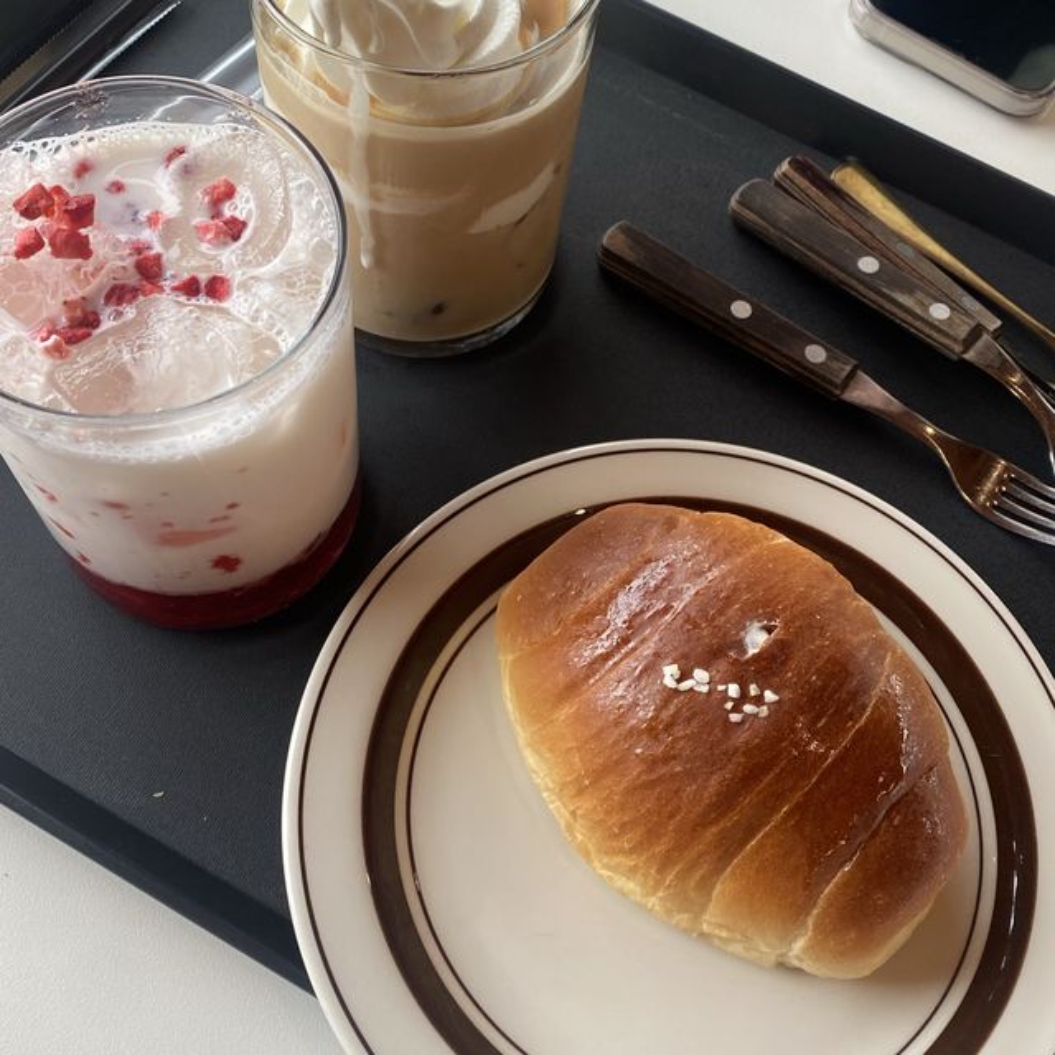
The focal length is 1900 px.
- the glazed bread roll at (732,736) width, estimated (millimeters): 83
